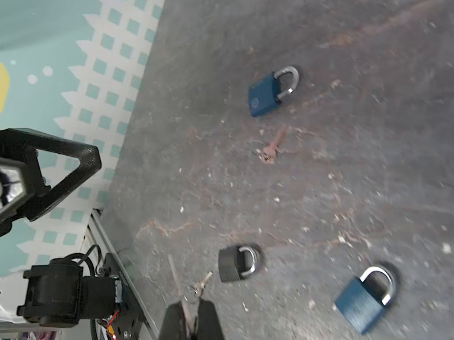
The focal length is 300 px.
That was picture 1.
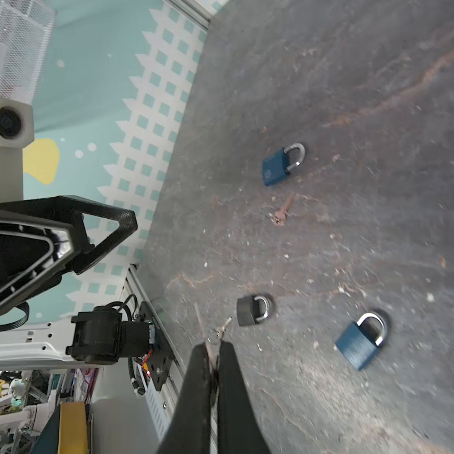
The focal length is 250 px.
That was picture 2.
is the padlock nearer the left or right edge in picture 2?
right
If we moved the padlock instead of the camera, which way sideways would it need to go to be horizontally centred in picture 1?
left
